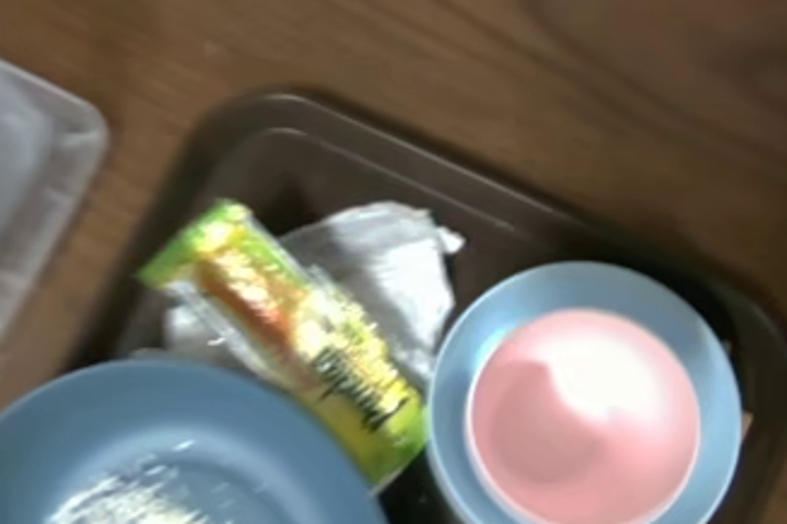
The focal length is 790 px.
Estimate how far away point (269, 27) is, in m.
0.396
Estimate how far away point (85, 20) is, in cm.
40.4
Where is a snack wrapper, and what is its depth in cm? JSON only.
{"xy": [288, 317], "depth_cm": 33.2}
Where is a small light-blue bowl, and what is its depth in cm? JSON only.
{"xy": [566, 286], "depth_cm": 31.1}
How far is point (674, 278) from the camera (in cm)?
35.5
